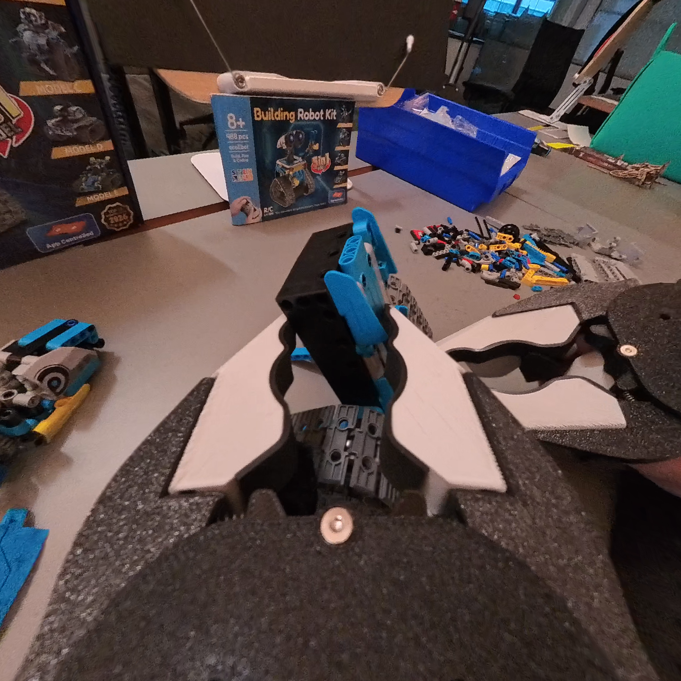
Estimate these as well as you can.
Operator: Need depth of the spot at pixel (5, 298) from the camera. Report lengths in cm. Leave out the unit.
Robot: 23.9
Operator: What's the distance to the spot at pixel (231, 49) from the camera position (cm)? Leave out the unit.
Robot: 27.8
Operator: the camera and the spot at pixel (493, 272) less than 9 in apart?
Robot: No.
